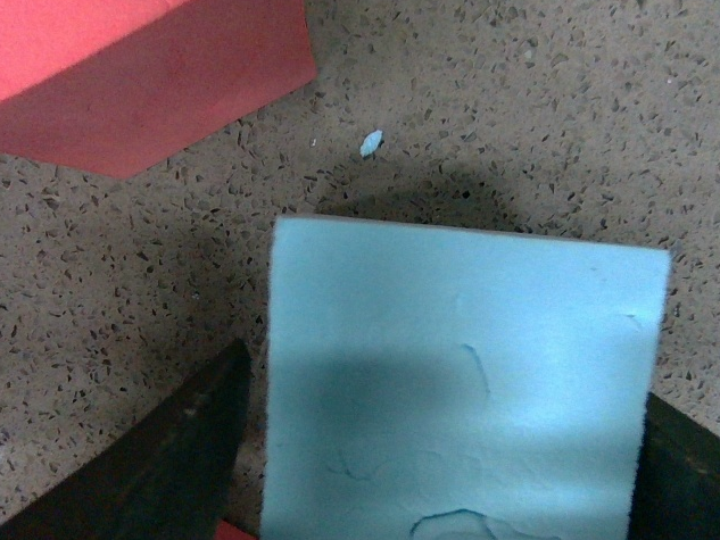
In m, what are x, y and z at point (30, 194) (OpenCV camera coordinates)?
(-0.089, -0.020, 0.121)

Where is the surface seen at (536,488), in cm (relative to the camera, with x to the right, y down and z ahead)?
(2.8, 3.4, 7.0)

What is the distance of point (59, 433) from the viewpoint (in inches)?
4.96

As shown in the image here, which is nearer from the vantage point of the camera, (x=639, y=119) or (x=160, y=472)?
(x=160, y=472)

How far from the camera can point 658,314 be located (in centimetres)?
7.0

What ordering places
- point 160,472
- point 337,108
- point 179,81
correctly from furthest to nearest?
1. point 337,108
2. point 179,81
3. point 160,472

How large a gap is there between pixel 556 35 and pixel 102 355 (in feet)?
0.504

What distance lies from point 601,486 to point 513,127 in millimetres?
92

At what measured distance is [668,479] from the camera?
2.79 inches

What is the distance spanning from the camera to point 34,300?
12.3 centimetres

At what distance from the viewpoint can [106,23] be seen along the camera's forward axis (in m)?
0.062

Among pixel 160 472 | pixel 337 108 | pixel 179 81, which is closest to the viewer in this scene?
pixel 160 472

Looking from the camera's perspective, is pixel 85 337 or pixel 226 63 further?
pixel 85 337

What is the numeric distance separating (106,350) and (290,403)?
84 millimetres

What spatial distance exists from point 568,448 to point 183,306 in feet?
0.328

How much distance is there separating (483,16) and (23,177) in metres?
0.132

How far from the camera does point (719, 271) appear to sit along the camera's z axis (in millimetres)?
133

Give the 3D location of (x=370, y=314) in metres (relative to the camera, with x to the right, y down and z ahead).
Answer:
(0.002, 0.007, 0.067)

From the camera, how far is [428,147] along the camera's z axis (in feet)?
0.408

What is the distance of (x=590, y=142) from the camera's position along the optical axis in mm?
128

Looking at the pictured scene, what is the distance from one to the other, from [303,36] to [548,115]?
0.238 feet

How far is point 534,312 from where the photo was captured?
0.069m

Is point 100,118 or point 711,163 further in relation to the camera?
point 711,163
